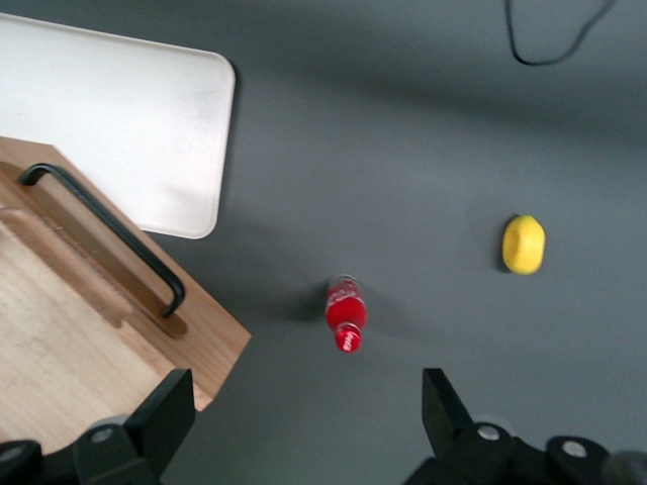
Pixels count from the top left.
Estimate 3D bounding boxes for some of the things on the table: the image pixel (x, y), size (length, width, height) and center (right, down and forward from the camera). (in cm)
red bottle: [346, 311]; [4.7, 3.9, 19.1]; [2.9, 8.3, 51.4] cm
yellow lemon: [524, 239]; [8.3, 4.4, 5.4]; [28.7, 0.1, 56.3] cm

